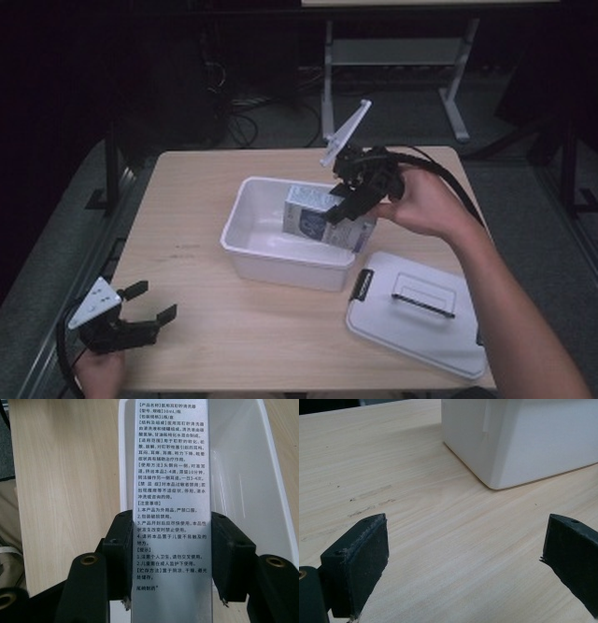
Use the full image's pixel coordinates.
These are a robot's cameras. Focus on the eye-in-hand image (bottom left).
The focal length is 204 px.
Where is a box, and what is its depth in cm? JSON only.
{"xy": [171, 492], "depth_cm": 9.1}
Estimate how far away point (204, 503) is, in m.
0.09
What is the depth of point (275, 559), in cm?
6.8
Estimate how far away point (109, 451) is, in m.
0.37
